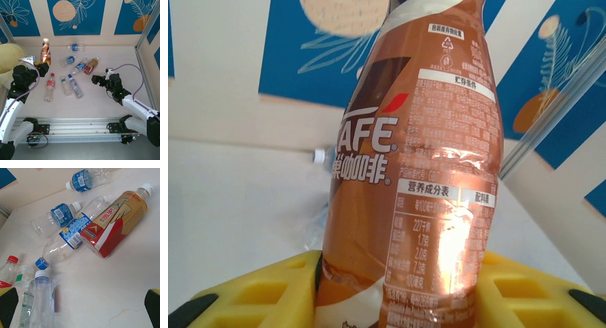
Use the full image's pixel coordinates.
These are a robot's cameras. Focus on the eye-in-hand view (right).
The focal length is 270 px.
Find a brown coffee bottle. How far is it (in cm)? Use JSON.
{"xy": [421, 157], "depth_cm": 6.8}
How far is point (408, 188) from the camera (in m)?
0.067
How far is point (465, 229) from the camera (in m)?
0.068
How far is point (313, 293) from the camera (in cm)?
7.4
